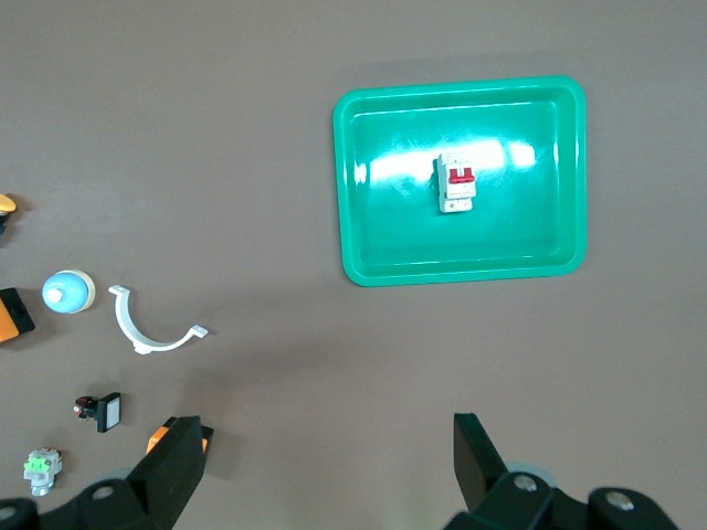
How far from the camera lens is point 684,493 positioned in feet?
2.110

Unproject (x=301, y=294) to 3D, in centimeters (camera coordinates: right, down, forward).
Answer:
(-8.0, 4.0, 62.4)

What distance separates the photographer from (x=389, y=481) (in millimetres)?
656

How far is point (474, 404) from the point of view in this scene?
0.636 m

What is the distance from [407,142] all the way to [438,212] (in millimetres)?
106

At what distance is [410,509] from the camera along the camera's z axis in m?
0.661

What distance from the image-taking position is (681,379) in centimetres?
62.2

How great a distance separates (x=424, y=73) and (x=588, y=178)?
27.0 centimetres

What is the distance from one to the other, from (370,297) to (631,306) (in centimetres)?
37.6

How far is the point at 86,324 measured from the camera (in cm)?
63.9

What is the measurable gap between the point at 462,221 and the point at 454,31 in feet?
0.843

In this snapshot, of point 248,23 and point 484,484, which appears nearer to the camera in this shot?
point 484,484

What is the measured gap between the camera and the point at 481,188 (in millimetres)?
599

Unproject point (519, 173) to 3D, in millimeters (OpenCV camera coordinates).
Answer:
(228, -130, 595)

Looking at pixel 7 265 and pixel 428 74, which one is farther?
pixel 7 265

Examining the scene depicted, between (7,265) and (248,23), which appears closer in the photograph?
(248,23)

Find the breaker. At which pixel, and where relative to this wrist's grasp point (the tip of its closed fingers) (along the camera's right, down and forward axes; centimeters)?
[455, 183], offset (13.6, -16.5, 37.6)

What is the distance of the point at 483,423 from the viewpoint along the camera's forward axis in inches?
25.17
